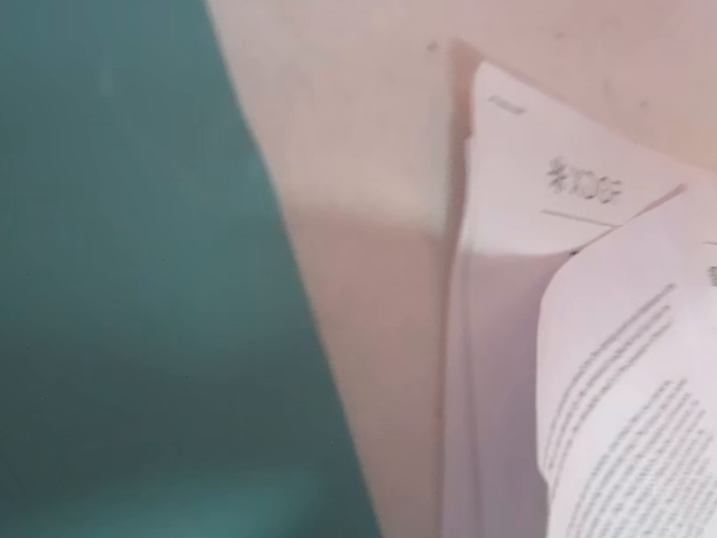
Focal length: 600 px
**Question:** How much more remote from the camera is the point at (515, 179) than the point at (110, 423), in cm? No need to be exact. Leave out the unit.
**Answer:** 6

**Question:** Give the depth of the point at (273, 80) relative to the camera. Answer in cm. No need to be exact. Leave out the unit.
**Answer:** 12

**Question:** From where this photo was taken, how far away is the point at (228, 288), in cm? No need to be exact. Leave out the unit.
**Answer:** 11

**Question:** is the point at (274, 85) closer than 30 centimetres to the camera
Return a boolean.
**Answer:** True

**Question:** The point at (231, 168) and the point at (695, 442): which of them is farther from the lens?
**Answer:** point at (695, 442)

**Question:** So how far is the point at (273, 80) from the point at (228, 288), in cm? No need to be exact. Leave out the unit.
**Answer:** 4

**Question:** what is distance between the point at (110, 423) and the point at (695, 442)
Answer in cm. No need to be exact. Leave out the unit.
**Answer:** 18

